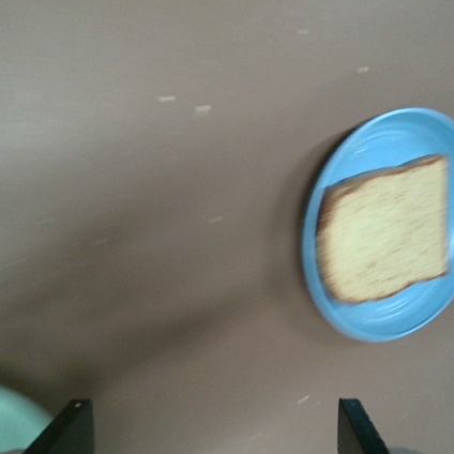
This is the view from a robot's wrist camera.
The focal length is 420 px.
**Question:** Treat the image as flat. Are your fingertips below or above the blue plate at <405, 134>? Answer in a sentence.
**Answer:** In the image, the fingertips are below the blue plate at <405, 134>.

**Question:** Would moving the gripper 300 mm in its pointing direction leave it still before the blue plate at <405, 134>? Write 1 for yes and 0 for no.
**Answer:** 0

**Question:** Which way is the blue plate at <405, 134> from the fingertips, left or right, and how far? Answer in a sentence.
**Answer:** The side-to-side move that centers the gripper on the blue plate at <405, 134> is 148 mm to the right.

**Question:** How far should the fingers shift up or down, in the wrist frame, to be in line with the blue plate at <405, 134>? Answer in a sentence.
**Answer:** In the wrist camera image, the vertical offset of the blue plate at <405, 134> from the gripper's pointing line is 145 mm up.

